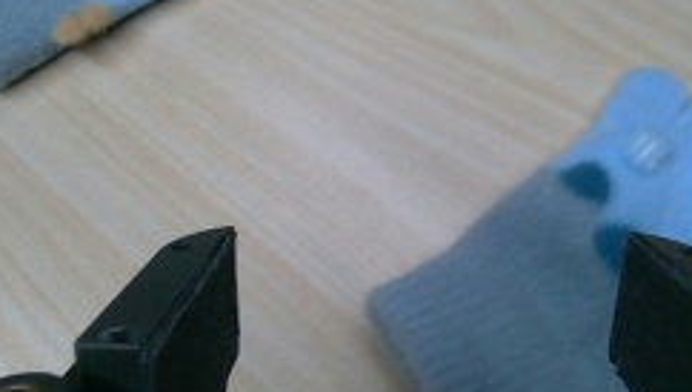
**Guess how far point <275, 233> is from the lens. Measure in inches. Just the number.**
6.9

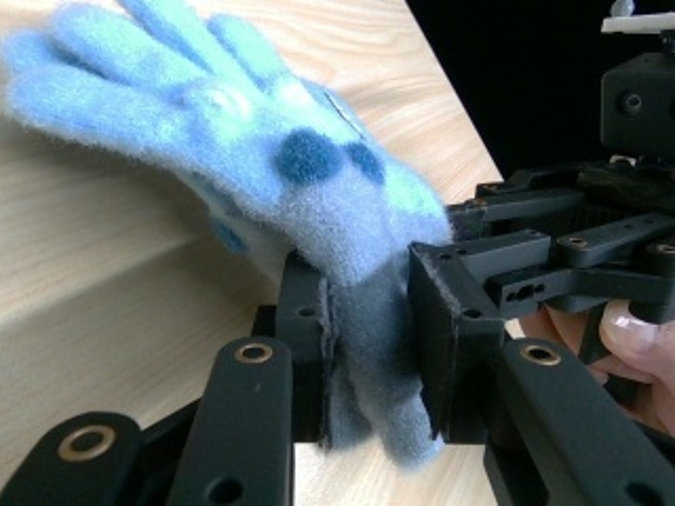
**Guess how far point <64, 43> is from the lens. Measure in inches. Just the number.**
3.3

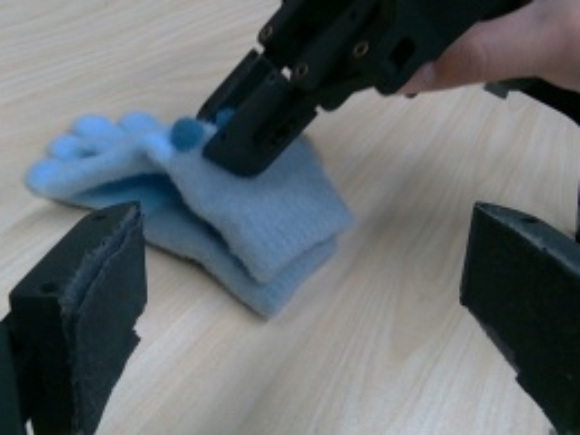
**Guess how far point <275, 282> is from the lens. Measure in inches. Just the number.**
7.4

